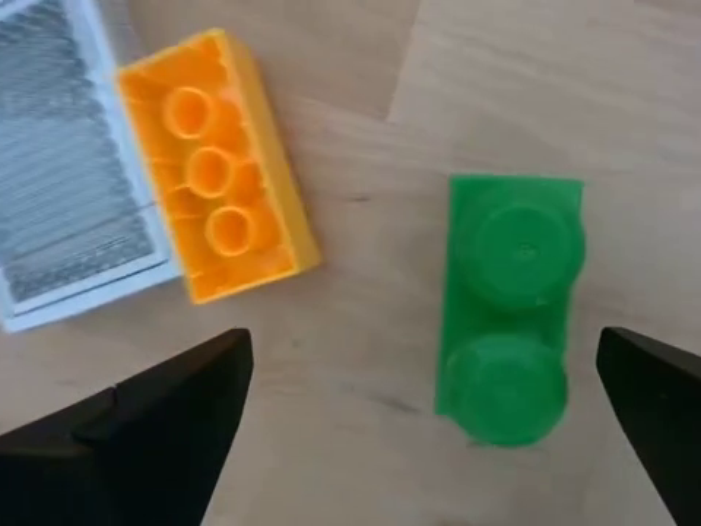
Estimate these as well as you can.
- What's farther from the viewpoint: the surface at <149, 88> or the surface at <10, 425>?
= surface at <10, 425>
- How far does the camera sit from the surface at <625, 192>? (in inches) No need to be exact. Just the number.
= 5
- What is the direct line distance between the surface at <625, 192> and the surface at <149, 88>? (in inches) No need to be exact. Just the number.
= 5
